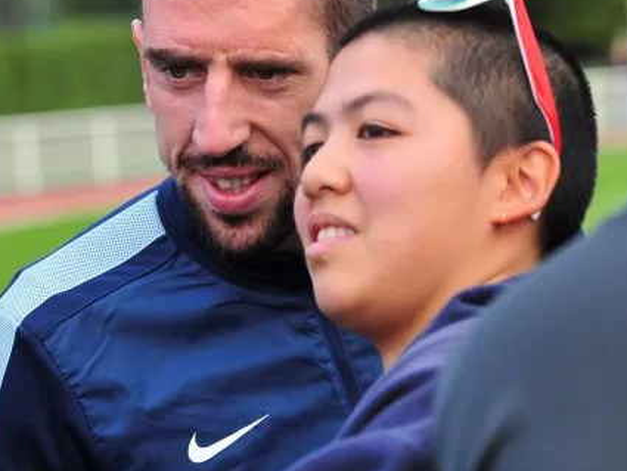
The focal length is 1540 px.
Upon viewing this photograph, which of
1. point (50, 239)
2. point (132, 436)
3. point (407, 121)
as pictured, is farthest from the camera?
point (50, 239)

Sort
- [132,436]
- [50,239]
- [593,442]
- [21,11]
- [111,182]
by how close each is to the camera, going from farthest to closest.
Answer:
[21,11], [111,182], [50,239], [132,436], [593,442]

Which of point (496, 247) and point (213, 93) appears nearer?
point (496, 247)

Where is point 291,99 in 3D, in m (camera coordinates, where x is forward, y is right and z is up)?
(2.66, -0.04, 0.23)

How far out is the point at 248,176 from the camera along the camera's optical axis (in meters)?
2.66

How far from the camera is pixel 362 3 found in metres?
2.87

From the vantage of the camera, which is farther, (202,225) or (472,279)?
(202,225)

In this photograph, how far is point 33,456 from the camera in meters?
2.56

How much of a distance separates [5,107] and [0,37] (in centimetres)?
184

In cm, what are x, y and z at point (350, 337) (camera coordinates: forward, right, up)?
(264, 6, -17)

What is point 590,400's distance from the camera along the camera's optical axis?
3.81 feet

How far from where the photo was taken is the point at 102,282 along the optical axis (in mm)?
2673

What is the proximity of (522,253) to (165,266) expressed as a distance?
3.28 ft

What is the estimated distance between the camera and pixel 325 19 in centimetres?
274

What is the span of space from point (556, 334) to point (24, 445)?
156 centimetres

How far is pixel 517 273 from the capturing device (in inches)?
72.8

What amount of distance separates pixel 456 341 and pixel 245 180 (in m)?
1.13

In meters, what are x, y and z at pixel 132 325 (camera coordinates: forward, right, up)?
(2.61, -0.31, -0.15)

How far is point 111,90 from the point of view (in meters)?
34.4

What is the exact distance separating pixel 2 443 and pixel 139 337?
0.29 metres

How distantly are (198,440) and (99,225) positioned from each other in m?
0.52

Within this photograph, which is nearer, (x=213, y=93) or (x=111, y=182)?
(x=213, y=93)

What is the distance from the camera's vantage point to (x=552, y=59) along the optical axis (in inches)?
80.2
